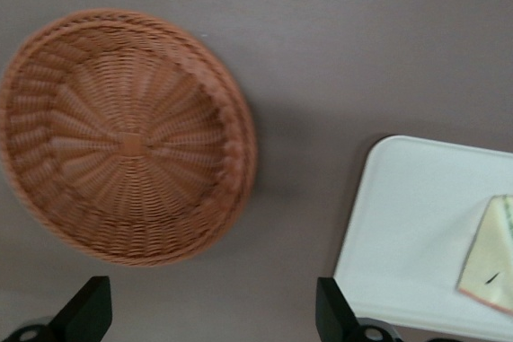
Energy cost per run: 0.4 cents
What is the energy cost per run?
0.4 cents
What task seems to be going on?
Moving an item between containers
how far the tray seen at [407, 238] from gripper fingers
Measure in cm.
37.3 centimetres
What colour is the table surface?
The table surface is grey.
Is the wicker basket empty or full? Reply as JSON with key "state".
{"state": "empty"}
